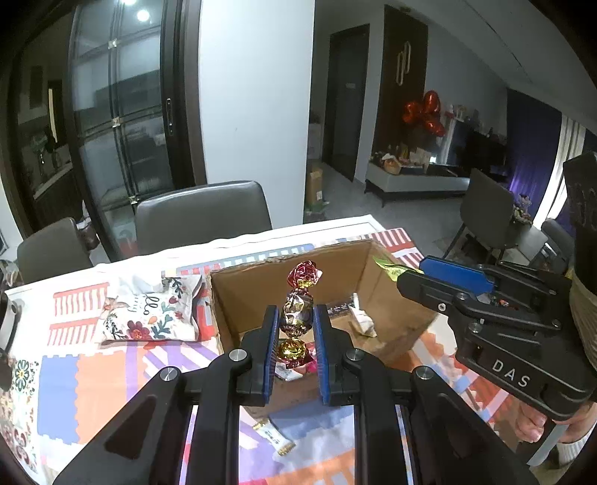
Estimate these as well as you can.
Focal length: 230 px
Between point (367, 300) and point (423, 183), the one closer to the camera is point (367, 300).
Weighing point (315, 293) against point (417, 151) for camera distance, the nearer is point (315, 293).
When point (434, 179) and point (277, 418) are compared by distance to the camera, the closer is point (277, 418).
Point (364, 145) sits 8 feet from the camera.
